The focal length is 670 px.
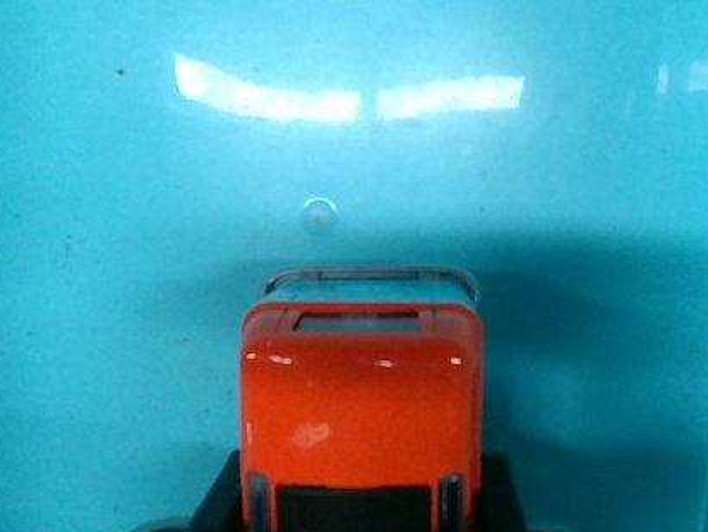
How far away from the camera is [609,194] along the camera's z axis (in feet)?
0.535

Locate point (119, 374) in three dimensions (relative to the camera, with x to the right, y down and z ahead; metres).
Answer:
(-0.064, 0.030, 0.191)

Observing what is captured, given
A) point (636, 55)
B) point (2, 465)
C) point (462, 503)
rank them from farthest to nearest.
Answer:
point (2, 465) → point (636, 55) → point (462, 503)

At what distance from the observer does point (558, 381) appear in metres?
0.172

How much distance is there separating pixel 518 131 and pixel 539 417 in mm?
76

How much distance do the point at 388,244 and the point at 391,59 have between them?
0.155ft

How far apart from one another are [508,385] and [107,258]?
0.113 metres

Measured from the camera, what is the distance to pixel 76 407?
0.194 m

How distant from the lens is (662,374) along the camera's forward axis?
16.8 centimetres

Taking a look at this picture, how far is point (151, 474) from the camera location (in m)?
0.194

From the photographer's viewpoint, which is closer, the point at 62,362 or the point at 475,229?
the point at 475,229

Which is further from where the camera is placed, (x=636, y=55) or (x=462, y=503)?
(x=636, y=55)

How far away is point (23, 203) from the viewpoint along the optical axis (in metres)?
0.187

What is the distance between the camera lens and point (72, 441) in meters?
0.196

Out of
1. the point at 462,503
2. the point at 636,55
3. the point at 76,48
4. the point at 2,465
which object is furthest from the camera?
the point at 2,465

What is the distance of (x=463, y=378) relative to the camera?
0.117 m

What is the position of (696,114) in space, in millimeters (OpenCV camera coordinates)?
(85, -38, 157)

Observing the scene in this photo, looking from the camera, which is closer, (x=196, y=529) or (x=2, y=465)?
(x=196, y=529)

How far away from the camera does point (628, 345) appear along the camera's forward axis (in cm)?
16.8

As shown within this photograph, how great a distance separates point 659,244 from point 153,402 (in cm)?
14.3

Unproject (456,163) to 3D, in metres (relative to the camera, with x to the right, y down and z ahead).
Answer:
(0.026, -0.026, 0.168)

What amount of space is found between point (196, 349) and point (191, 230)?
0.032 m

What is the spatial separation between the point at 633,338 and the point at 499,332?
0.035 metres
